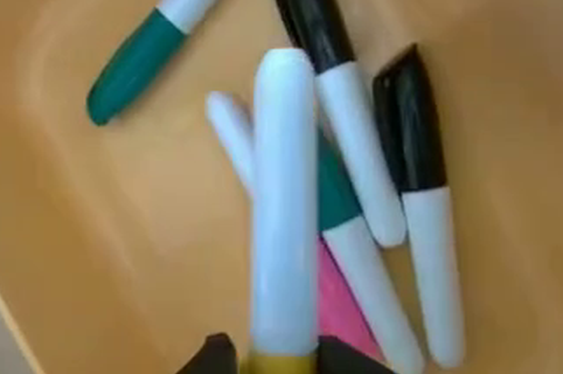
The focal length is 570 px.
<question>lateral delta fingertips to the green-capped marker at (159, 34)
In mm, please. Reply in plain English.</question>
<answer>The lateral move that lines the hand up with the green-capped marker at (159, 34) is 27 millimetres left.</answer>
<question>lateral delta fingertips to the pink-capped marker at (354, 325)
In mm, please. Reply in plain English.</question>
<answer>The lateral move that lines the hand up with the pink-capped marker at (354, 325) is 28 millimetres right.</answer>
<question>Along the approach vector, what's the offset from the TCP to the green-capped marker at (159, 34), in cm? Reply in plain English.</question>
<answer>Moving straight along its axis, the tool tip reaches the level of the green-capped marker at (159, 34) after 7.7 centimetres.</answer>
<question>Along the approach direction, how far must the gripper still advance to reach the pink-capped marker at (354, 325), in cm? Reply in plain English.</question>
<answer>The approach-axis offset between the TCP and the pink-capped marker at (354, 325) is 4.5 centimetres.</answer>
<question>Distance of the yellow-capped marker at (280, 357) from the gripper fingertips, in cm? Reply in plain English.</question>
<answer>Measured from the fingertips, the yellow-capped marker at (280, 357) is 1.4 centimetres away.</answer>
